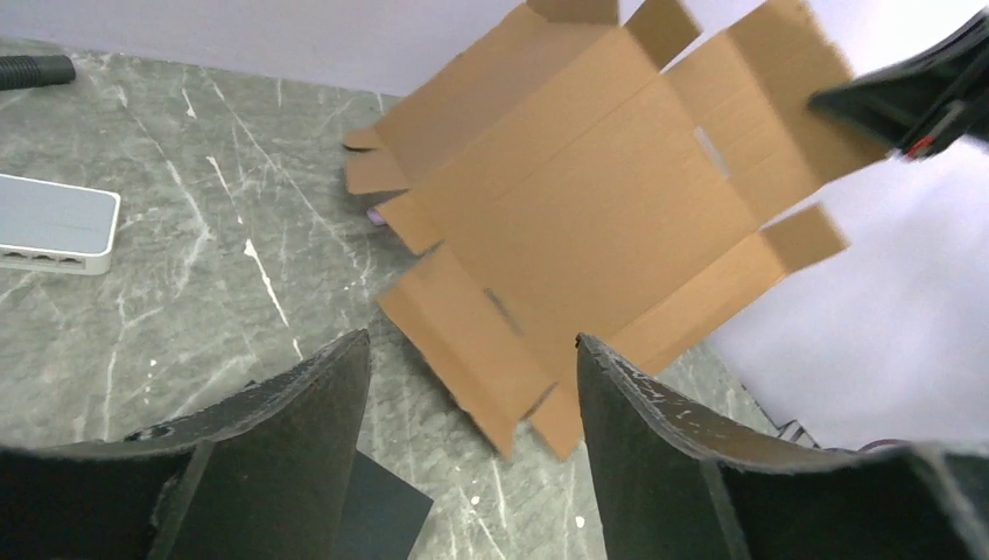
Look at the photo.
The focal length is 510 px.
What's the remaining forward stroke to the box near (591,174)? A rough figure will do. Roughly 27 centimetres.
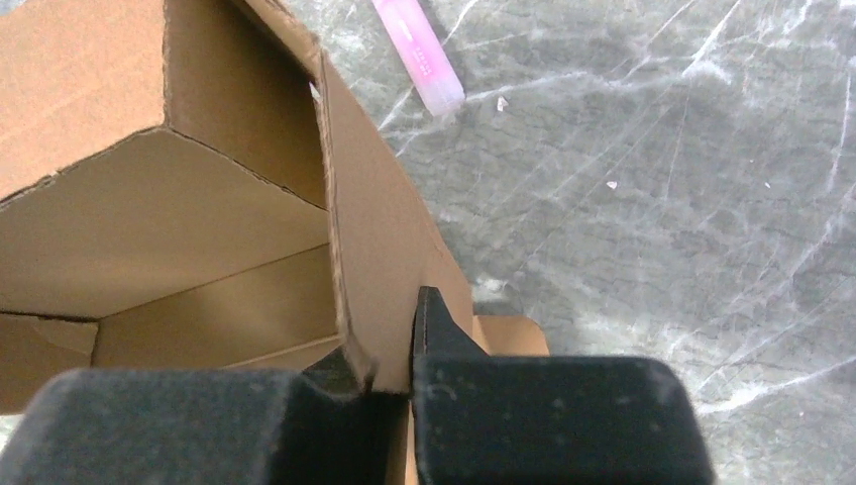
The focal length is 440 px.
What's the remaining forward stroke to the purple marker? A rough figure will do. Roughly 17 centimetres.
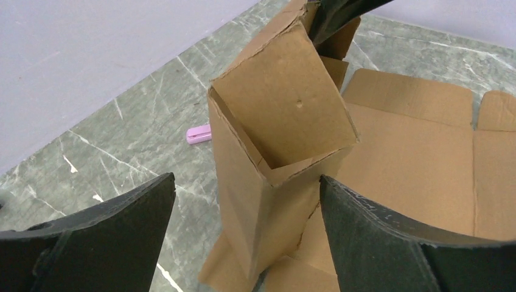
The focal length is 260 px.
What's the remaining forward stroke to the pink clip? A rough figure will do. Roughly 18 centimetres.
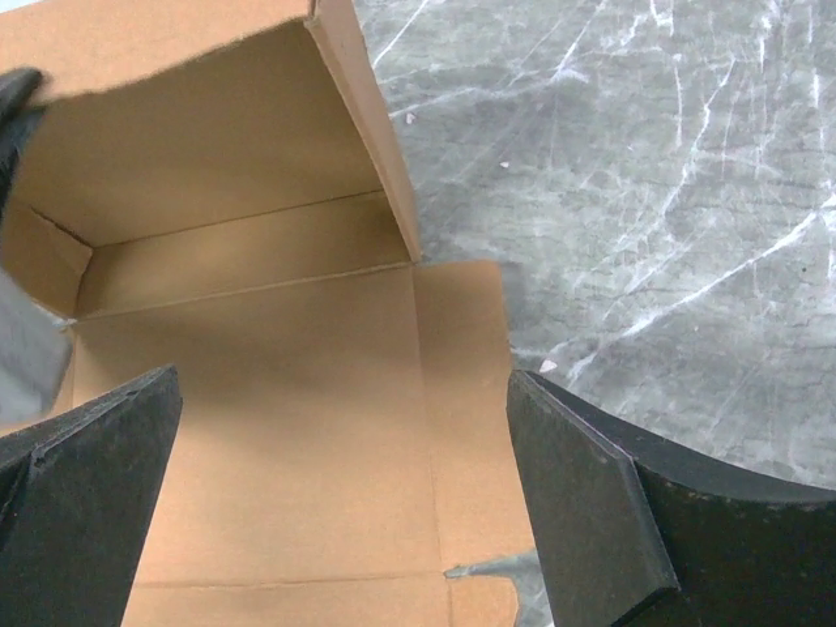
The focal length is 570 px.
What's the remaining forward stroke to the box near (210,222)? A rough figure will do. Roughly 23 centimetres.
